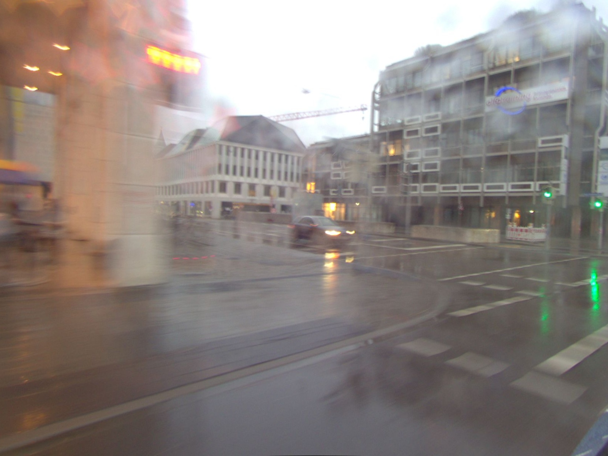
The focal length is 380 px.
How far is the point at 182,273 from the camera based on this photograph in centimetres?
904

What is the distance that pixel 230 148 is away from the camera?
6836cm

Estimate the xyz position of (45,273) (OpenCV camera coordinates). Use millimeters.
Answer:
(-5497, 939, 8209)

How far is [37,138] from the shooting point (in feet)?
170

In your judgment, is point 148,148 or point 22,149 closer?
point 148,148

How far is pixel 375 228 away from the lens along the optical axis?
28.5 metres

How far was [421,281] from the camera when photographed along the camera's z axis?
30.1ft

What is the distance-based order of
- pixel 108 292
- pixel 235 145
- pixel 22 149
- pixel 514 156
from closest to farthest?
pixel 108 292, pixel 514 156, pixel 22 149, pixel 235 145

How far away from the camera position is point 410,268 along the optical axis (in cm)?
1145

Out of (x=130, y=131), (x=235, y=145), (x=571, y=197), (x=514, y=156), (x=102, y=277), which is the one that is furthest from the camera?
(x=235, y=145)

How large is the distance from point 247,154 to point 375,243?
5447 centimetres

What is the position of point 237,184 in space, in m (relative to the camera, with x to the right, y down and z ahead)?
(-12.20, -7.73, 69.82)

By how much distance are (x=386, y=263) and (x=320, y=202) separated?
39309 millimetres

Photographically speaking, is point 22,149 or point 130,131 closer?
point 130,131

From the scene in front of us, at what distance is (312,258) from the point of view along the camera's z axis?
12725 mm

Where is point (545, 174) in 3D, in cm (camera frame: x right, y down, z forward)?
(2768, -586, 4231)

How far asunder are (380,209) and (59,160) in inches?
1581

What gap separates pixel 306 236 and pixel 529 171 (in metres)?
28.2

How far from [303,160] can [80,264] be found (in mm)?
69609

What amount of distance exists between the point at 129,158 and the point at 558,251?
1827 centimetres

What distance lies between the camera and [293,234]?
20.8 metres

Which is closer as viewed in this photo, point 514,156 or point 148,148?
point 148,148

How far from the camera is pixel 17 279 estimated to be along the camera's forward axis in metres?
7.02
